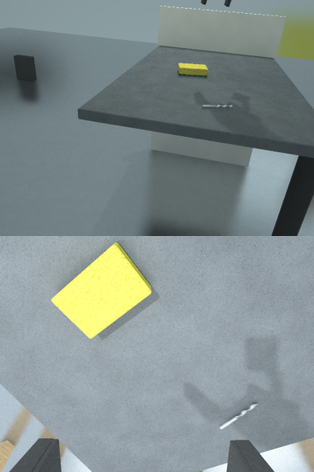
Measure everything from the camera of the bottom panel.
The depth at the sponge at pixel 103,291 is 0.291 m.
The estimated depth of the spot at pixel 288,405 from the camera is 0.446 m.
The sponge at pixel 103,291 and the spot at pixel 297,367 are 0.337 m apart.
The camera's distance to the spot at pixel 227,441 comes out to 0.494 m.
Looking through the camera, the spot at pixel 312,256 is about 0.308 m away.
